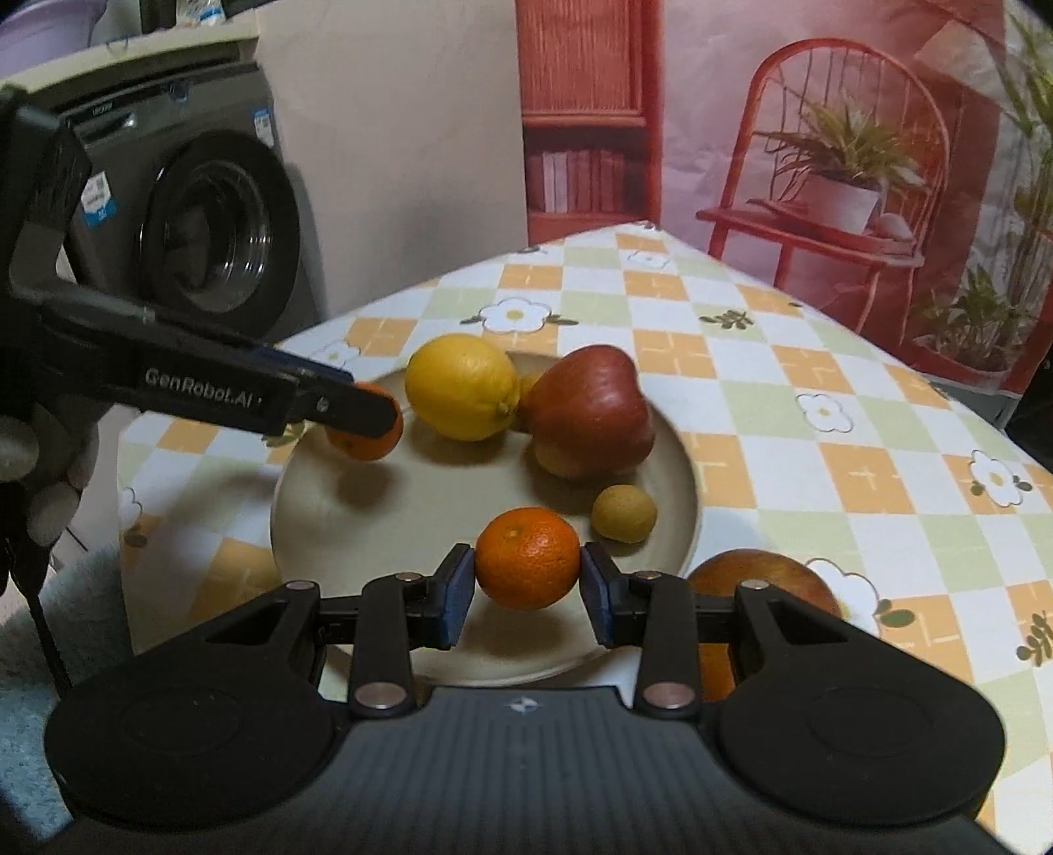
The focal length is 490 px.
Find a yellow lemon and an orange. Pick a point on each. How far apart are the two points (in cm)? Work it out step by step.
Yellow lemon: at (462, 384), depth: about 22.8 cm
Orange: at (528, 562), depth: about 12.9 cm
Offset across the image: about 6.5 cm
Depth offset = 22.8 - 12.9 = 9.9 cm
Distance = sqrt(offset across the image^2 + depth offset^2) = sqrt(6.5^2 + 9.9^2) = 11.8 cm
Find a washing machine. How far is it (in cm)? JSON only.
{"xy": [188, 215], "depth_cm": 79.7}
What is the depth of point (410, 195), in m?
1.032
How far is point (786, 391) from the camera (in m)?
0.294
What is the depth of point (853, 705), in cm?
4.6
